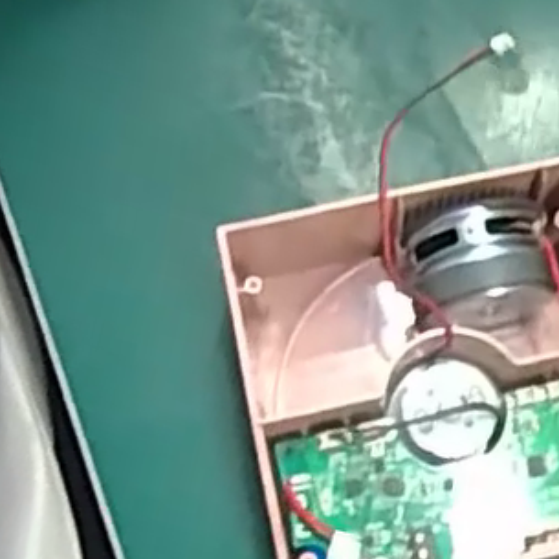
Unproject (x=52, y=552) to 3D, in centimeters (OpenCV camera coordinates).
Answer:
(-9.2, 11.2, 48.5)

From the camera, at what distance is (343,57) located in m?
0.368

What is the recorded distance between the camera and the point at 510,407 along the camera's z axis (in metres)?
0.296

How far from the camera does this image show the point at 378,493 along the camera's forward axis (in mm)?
294

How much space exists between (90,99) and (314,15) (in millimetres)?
76

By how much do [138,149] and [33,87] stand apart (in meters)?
0.039

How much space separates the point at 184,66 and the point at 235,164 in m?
0.036

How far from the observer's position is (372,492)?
0.294 meters

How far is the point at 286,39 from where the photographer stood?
1.208 ft

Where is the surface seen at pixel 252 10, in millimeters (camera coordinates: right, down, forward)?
(-9, -87, 369)

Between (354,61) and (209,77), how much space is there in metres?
0.047

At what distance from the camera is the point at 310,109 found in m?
0.361

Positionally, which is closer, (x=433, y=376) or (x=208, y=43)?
(x=433, y=376)

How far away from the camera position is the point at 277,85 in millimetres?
364

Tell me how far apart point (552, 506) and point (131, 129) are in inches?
6.90

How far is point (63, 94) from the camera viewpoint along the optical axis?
36.9 centimetres

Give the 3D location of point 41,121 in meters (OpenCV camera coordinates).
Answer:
(-0.075, -0.050, 0.370)

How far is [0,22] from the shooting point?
0.374m

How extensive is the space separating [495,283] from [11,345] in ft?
0.902
